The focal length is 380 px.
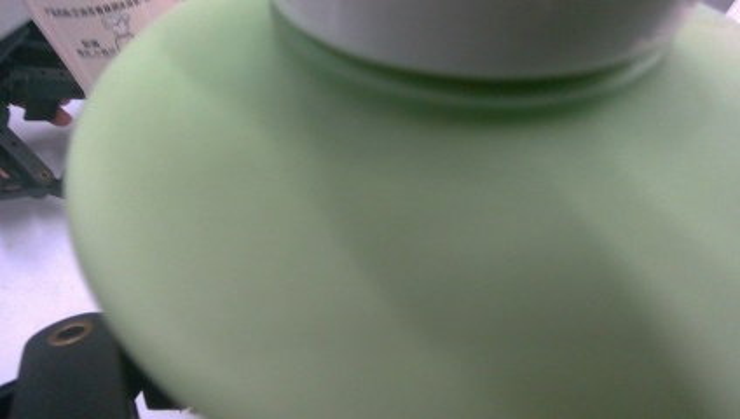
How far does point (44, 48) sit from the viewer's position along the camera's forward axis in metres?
0.254

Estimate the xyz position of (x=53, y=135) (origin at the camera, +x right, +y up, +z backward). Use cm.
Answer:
(-25.9, 6.0, -30.8)

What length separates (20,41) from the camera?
0.244m

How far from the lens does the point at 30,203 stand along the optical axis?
26.8 centimetres

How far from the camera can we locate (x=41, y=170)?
226 mm

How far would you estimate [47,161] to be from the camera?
28.8 cm

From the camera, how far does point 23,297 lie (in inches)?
8.84

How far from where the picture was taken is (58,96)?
0.265 metres

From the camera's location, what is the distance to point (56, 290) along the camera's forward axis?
0.226 m

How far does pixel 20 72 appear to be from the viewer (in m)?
0.246
